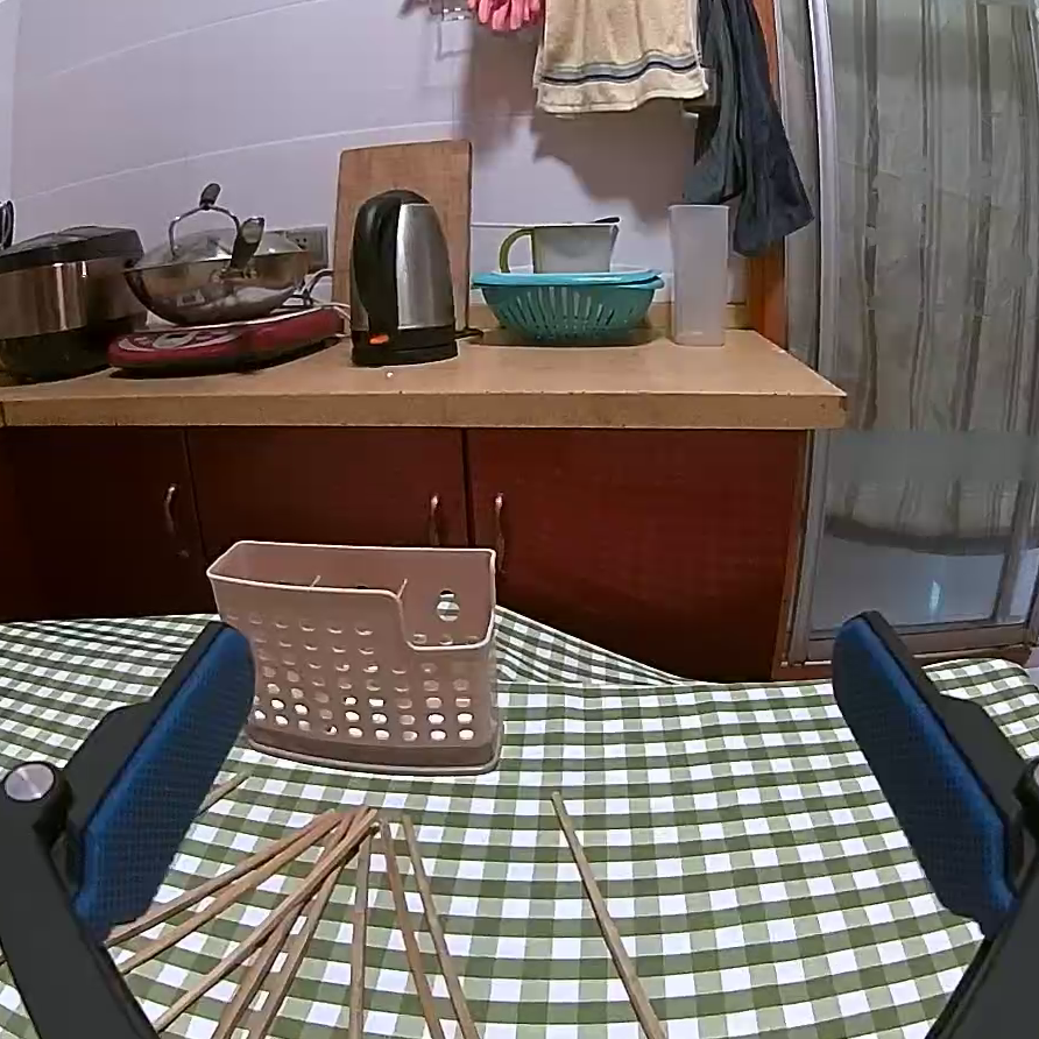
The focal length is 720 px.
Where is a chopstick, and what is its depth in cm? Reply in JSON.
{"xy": [622, 960], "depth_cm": 28.7}
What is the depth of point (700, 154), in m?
1.157
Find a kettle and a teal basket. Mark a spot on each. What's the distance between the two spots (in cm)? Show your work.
Kettle: pixel (402, 303), depth ≈ 92.1 cm
Teal basket: pixel (550, 309), depth ≈ 103.5 cm
Gap in the image plane ≈ 19.6 cm
Depth gap = 103.5 - 92.1 = 11.4 cm
Total distance = √(gap in the image plane² + depth gap²) = √(19.6² + 11.4²) = 22.7 cm
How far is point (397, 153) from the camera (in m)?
1.244
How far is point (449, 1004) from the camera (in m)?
0.267
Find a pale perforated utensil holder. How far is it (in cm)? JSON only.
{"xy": [375, 644], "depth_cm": 42.2}
